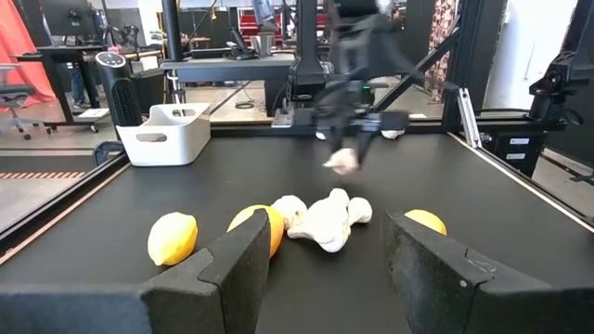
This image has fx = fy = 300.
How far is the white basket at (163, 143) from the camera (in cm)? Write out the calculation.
True size: about 18.6 cm
Opposite edges: (120, 136), (210, 133)
Size in pixels = sqrt((210 - 120)^2 + (136 - 133)^2) = 90 px
Distance = focal length * true size / size in pixels = 300 * 18.6 / 90 = 62.0 cm
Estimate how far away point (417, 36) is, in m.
4.305
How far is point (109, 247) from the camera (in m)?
0.371
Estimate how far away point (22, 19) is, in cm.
382.7
